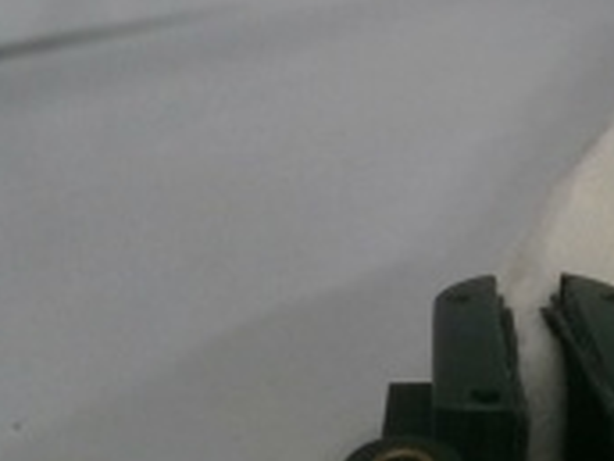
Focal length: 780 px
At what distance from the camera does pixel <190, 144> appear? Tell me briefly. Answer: Close to 14.2cm.
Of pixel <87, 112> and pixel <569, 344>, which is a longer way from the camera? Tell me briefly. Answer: My answer is pixel <87, 112>.
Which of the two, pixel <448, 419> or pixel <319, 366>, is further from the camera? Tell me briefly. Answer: Pixel <319, 366> is the farther one.
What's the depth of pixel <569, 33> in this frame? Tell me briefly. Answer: Roughly 18.1cm from the viewpoint.
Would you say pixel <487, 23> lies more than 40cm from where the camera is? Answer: no
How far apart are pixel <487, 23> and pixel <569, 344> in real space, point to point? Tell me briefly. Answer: Straight line: 11.2cm.
